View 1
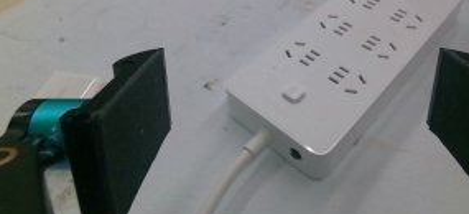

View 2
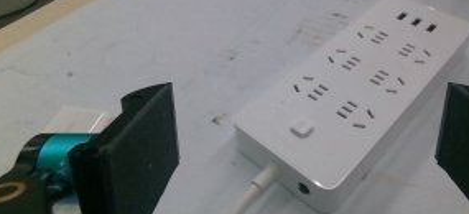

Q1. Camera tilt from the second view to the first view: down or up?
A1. down

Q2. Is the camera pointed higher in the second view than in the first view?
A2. yes

